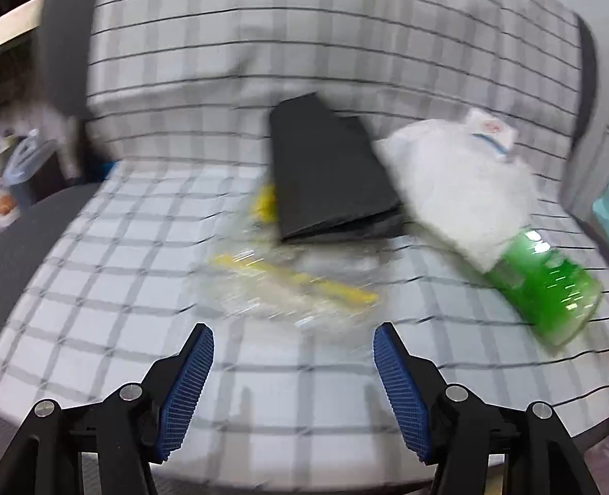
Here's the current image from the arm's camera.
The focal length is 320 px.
**Question:** the surface at <401, 277> or the surface at <498, 130> nearer to camera
**Answer:** The surface at <401, 277>.

**Question:** Of the surface at <198, 279> and the surface at <132, 398>, which one is farther from the camera?
**Answer:** The surface at <198, 279>.

**Question:** Tell me which of the surface at <166, 466> and the surface at <336, 327> is more distant from the lens.
**Answer:** The surface at <336, 327>.

**Question:** How far back from the lens is the surface at <421, 21>? No need to be exact.
**Answer:** Approx. 28 centimeters.

**Question:** Any idea how far the surface at <401, 277> is from the surface at <498, 130>? No need to be exact.
**Answer:** Approx. 24 centimeters.

